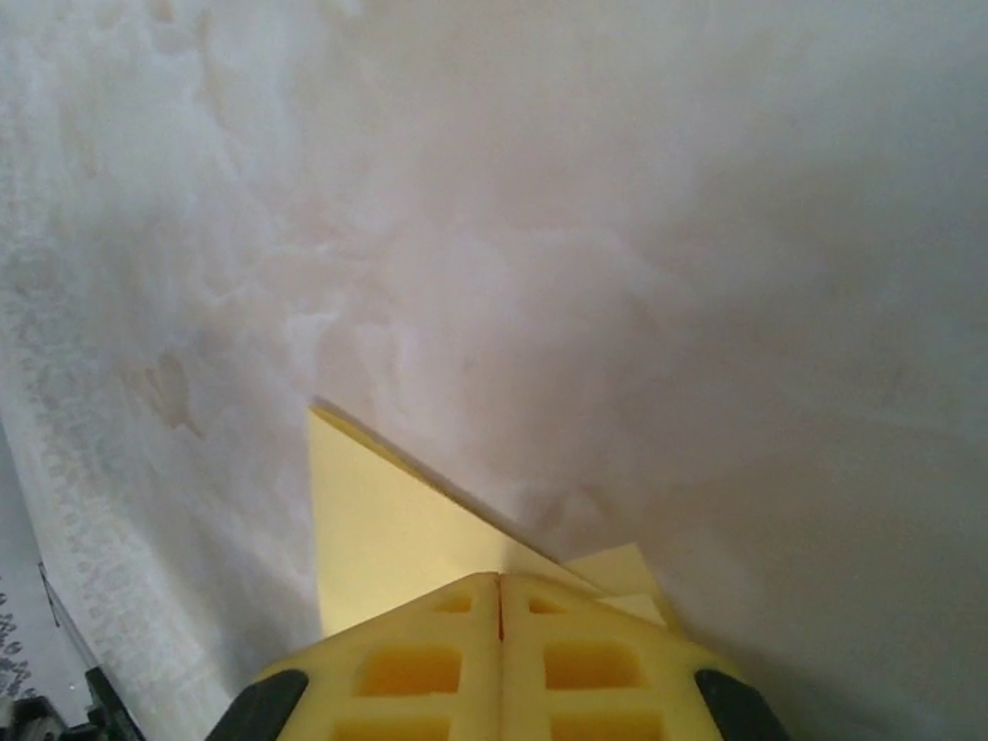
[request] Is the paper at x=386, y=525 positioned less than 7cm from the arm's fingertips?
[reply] yes
